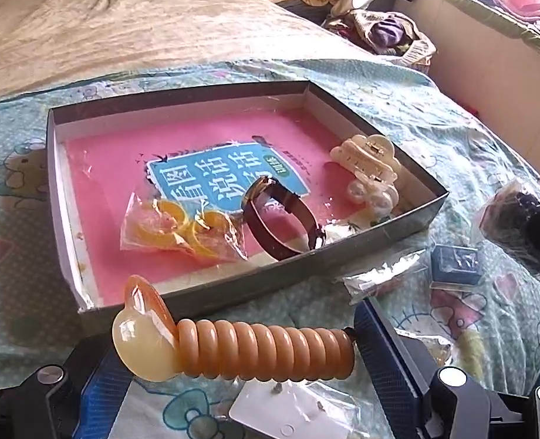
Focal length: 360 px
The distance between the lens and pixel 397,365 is 8.2 centimetres.
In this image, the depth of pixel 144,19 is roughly 64.8 centimetres.
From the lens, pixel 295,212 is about 27.7 centimetres away.
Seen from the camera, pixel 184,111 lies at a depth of 35.7 centimetres.
